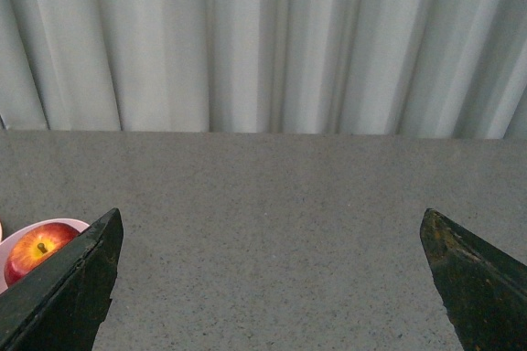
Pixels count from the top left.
To line the gripper up with the apple seen at (44,240), it should move 20.1 cm left and 20.6 cm down.
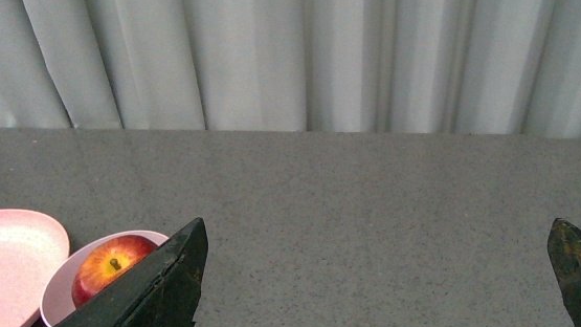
To line the gripper up with the apple seen at (112,258), it should move 20.5 cm left and 20.7 cm down.
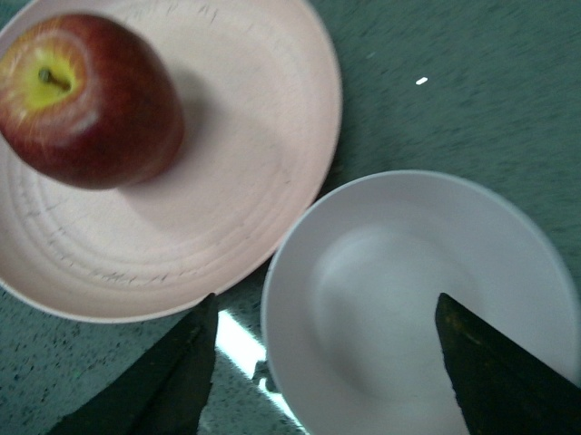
To line the gripper up with the apple seen at (92,115), it should move 9.0 cm left and 3.4 cm up.
